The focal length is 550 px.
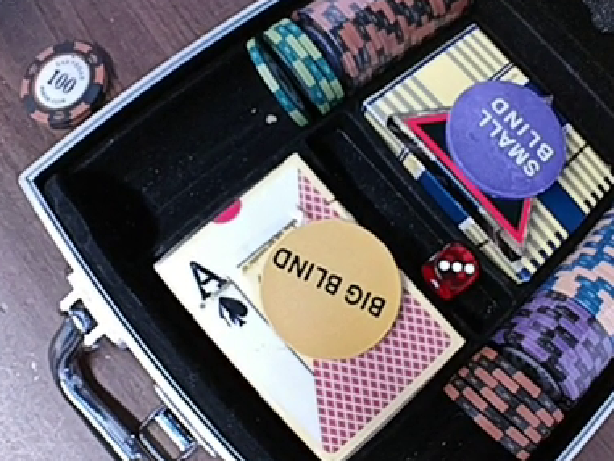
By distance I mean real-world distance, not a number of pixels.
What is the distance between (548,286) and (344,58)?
4.38 inches

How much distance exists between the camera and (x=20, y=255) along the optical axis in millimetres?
206

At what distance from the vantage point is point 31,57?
22.7 cm

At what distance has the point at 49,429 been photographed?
0.191m

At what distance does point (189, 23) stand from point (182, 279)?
0.122 metres

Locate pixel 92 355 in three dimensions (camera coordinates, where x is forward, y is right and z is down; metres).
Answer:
(0.199, -0.084, 0.048)

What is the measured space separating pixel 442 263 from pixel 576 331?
54 millimetres

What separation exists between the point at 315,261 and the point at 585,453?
0.469ft

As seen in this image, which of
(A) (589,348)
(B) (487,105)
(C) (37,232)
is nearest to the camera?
(A) (589,348)

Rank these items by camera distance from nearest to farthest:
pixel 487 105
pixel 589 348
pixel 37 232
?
pixel 589 348
pixel 487 105
pixel 37 232

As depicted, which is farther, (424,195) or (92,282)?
(424,195)

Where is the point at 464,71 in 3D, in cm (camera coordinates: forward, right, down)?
(20.8, 6.3, -6.4)

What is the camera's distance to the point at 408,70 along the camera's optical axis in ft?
0.677

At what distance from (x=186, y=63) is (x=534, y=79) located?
0.471 feet

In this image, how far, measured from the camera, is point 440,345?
182 millimetres

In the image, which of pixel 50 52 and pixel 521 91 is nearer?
pixel 521 91

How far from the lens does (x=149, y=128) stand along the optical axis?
0.655 feet

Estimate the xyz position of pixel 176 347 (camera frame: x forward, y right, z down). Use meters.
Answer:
(0.169, -0.042, 0.037)

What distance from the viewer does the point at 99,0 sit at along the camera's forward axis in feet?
0.773

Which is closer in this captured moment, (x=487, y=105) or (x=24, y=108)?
(x=487, y=105)

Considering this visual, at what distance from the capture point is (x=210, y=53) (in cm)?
20.0

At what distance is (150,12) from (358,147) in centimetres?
11.8

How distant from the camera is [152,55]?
230 millimetres
